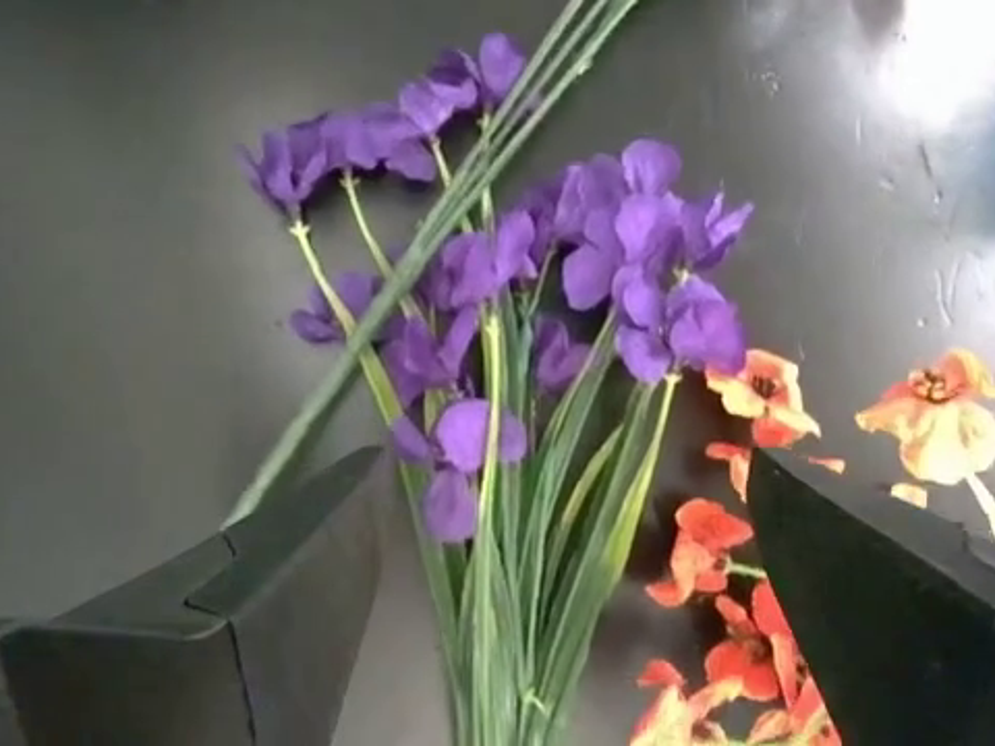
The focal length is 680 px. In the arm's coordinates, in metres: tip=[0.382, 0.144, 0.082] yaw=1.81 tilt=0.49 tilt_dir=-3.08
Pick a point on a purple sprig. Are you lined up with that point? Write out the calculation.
Purple sprig: pixel (589, 274)
Going straight down, the gripper lands at: (538, 471)
Error right in the image ≈ 0.014 m
Error up in the image ≈ 0.052 m
Image right, in the arm's axes = (cos(yaw), sin(yaw)) = (cos(1.81), sin(1.81)) = (-0.237, 0.972)
Image up, in the arm's axes = (-sin(yaw), cos(yaw)) = (-0.972, -0.237)
Move = error right * image right + error up * image up = 0.014 * (-0.237, 0.972) + 0.052 * (-0.972, -0.237) = (-0.054, 0.001) m
Goal = tip + move = (0.382, 0.144) + (-0.054, 0.001) = (0.328, 0.145) m
Distance to move = sqrt((-0.054)^2 + 0.001^2) = 0.054 m
Lined up (within 0.02 m)? 0.054 >= 0.02, so no
